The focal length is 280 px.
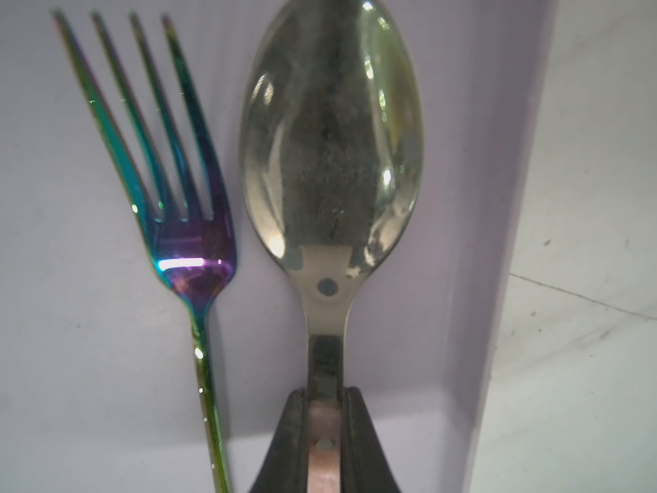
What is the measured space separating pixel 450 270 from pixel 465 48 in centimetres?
5.8

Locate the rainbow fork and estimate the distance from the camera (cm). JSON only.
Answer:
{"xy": [192, 255], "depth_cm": 7.4}

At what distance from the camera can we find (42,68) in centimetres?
6.3

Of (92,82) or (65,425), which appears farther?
(65,425)

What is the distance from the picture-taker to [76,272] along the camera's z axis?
7.5 cm

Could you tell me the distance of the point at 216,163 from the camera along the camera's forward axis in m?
0.072

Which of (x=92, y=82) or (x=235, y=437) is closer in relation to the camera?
(x=92, y=82)

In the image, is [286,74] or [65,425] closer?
[286,74]

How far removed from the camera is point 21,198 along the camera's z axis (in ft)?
0.226

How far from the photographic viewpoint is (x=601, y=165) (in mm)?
87

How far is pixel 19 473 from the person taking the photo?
8.9cm

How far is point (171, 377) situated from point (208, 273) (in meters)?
0.038

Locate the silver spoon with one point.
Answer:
(332, 140)

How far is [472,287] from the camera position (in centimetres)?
9.2

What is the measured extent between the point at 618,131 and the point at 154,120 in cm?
13.3

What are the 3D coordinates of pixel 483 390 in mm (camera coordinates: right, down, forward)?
(60, 52, 106)

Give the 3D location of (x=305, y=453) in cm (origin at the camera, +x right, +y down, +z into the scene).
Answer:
(-0.6, 4.8, 6.9)

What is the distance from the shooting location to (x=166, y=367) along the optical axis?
86 mm
